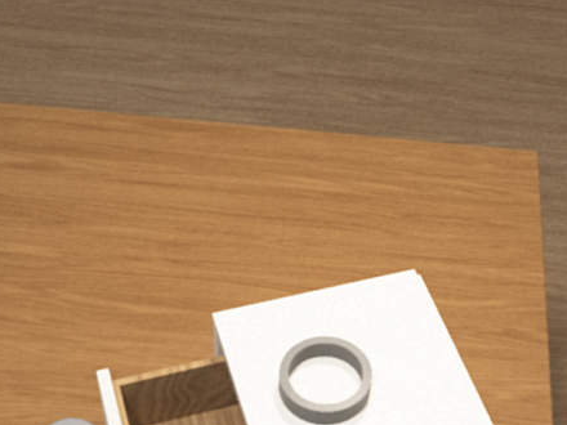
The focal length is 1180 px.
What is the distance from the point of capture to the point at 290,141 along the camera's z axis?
6.187 ft

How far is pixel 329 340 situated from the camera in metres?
1.230

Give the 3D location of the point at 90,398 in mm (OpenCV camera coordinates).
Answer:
(-245, 238, 1539)

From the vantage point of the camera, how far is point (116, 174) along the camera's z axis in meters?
1.827

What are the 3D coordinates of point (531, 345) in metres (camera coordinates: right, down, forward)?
(0.340, 0.183, 1.601)

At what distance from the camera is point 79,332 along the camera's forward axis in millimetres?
1613

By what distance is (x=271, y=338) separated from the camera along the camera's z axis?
4.142ft

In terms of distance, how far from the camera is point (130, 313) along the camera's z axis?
64.44 inches

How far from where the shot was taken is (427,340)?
126.1 centimetres

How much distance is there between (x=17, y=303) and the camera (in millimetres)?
1648

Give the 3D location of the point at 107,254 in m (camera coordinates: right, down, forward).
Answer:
(-0.249, 0.060, 1.713)

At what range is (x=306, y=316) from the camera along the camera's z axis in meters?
1.284
